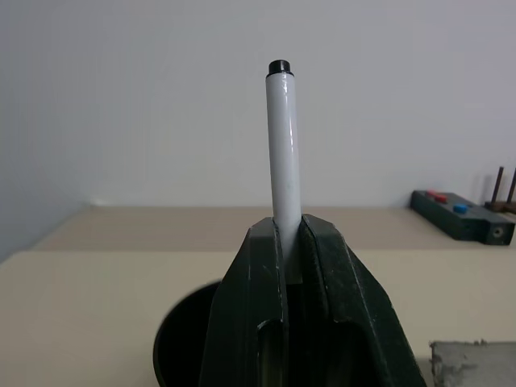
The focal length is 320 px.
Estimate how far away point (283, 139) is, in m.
0.093
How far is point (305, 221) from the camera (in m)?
0.088
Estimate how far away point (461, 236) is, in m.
0.509
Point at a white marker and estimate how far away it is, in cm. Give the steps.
Location: (282, 144)
Opposite edges: (279, 60), (289, 255)
Size in pixels = √((289 − 279)² + (255 − 60)²) = 195 px
Physical size ≈ 5.8 cm
Depth = focal length × physical size ÷ size in pixels = 320 × 5.8 ÷ 195 = 9.5 cm
